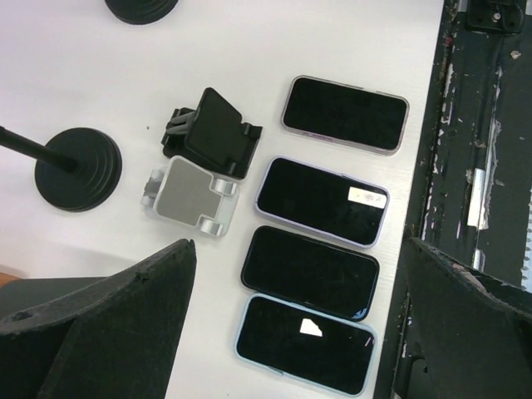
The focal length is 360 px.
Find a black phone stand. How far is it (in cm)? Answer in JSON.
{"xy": [208, 136], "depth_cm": 38.3}
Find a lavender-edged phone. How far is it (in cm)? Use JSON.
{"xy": [335, 205], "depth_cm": 42.4}
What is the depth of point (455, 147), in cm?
43.3
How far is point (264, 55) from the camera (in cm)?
48.0
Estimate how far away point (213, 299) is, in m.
0.422
